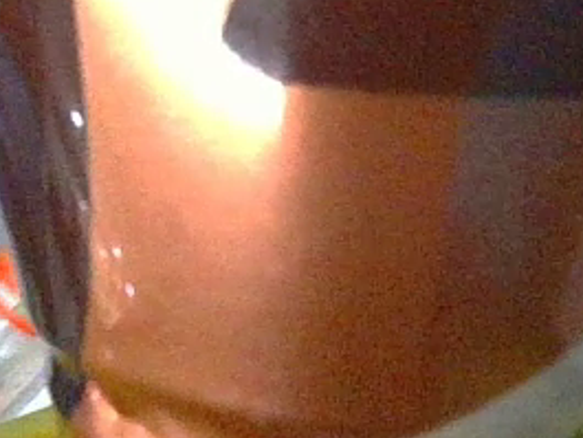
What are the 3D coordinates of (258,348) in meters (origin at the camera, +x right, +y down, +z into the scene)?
(-0.002, 0.008, 0.055)

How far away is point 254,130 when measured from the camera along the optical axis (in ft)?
0.168

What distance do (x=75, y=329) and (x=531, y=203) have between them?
0.104 ft

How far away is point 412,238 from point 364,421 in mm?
12

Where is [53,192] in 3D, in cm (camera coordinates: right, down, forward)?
(-1.6, -0.2, 5.8)

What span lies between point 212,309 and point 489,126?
0.067ft

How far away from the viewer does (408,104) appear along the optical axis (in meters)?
0.051

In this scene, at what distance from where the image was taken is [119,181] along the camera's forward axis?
0.180 feet

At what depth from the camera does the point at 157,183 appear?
5.4cm

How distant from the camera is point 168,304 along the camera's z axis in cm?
5.6

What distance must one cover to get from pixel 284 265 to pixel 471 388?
1.6cm

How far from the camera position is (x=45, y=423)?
0.083 meters

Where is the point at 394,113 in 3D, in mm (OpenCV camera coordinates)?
(6, -6, 51)

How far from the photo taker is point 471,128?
52 millimetres

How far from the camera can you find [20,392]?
1.729ft

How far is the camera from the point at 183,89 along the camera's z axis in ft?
0.168
